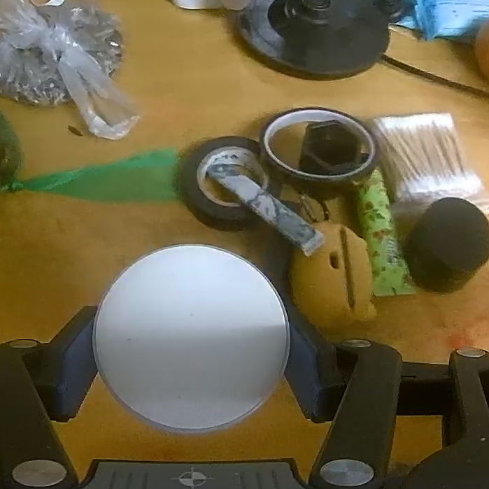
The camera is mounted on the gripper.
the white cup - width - 5 cm
